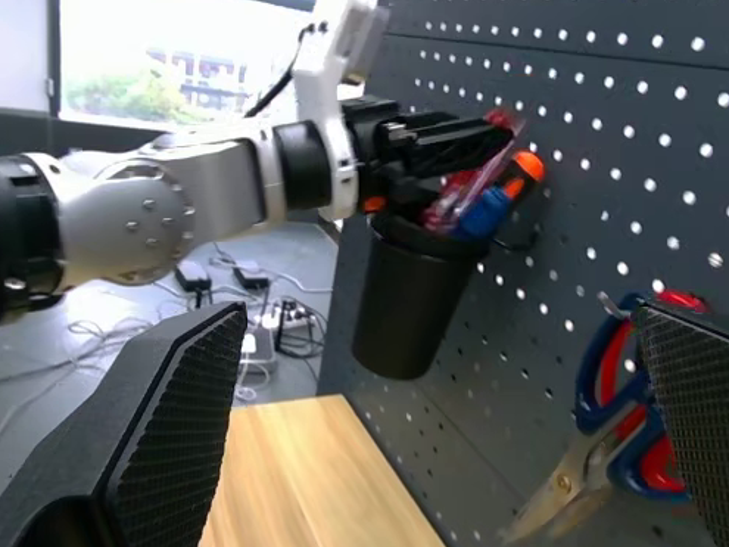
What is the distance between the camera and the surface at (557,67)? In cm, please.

34.7 cm

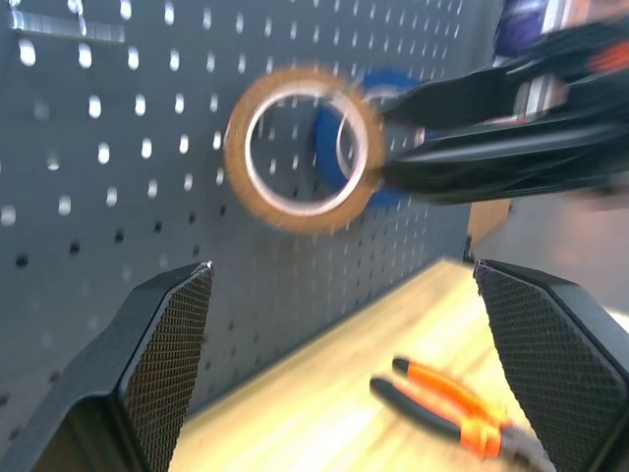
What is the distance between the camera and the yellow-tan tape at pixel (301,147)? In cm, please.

29.4 cm

